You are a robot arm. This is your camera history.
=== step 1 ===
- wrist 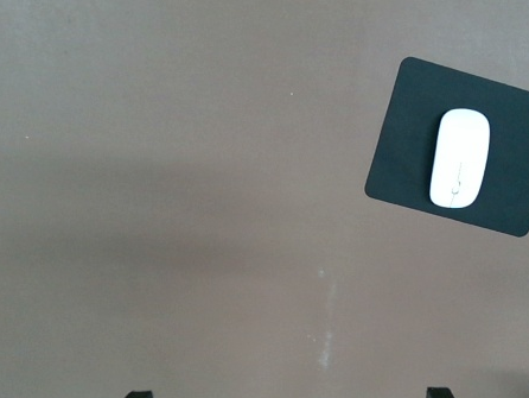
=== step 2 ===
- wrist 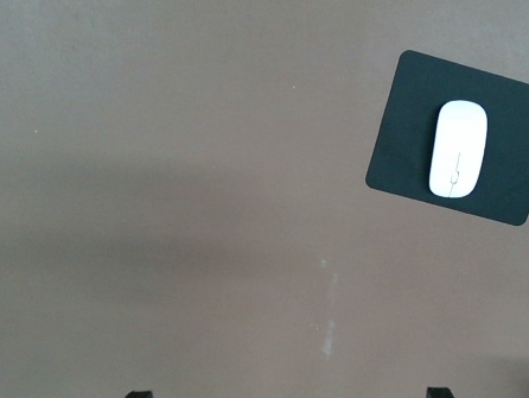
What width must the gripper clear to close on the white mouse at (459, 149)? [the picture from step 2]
roughly 5.9 centimeters
